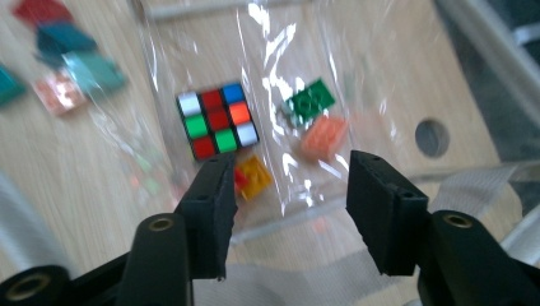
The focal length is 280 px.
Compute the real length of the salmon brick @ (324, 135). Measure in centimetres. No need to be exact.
5 centimetres
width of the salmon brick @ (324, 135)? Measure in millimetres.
37 millimetres
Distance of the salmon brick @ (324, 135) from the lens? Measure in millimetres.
290 millimetres
